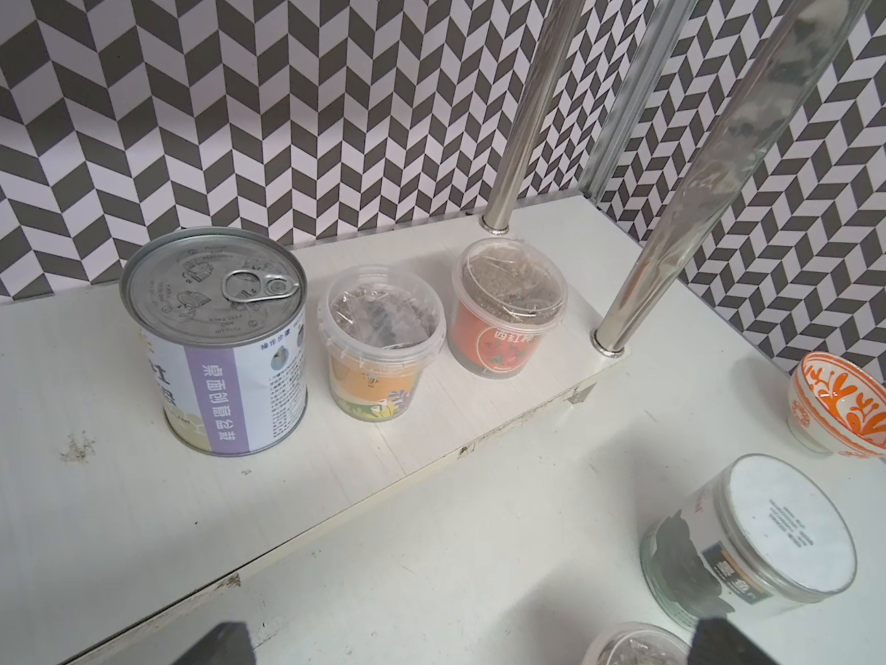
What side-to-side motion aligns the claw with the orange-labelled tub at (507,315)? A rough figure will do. It's 4 cm right.
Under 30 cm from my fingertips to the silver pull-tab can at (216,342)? Yes.
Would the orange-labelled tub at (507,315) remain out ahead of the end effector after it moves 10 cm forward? Yes.
